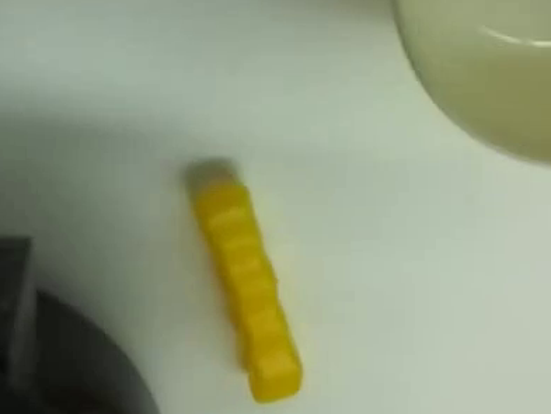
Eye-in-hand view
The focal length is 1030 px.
Operator: Is the surface at (x=491, y=316) nearer the camera than the surface at (x=212, y=132), or is it the reverse?
Robot: the surface at (x=212, y=132)
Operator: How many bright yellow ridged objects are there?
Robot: Just one.
Operator: Give me the depth of the surface at (x=213, y=368).
Robot: 24.7 cm
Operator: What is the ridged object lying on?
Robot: It is lying on a pale, smooth surface.
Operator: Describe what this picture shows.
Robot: A ridged yellow object lies on a pale, smooth surface, with part of a rounded, pale yellowish item in the upper right corner and dark shapes in the lower left corner.
